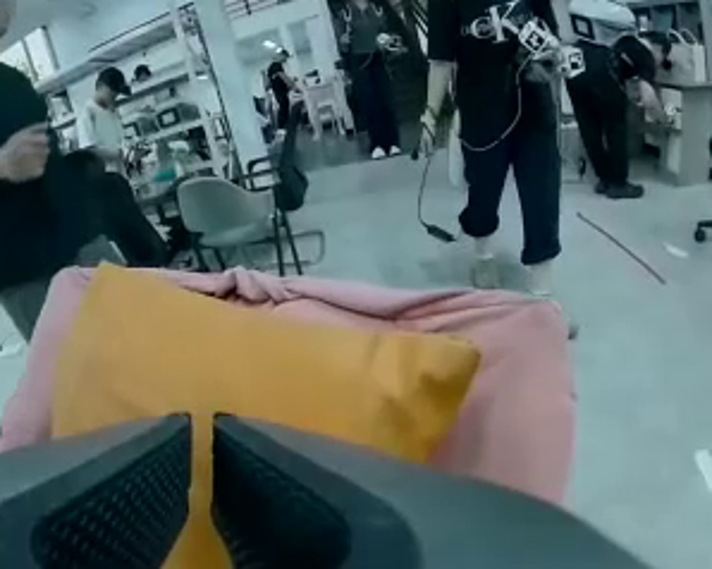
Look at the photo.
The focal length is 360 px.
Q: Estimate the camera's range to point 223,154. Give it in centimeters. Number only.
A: 287.9
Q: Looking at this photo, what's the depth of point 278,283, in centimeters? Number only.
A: 38.0
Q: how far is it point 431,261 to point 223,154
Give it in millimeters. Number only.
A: 1965
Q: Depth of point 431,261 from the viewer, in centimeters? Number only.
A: 218.4
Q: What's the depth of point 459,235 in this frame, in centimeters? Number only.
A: 239.2
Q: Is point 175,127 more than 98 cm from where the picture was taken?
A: Yes.
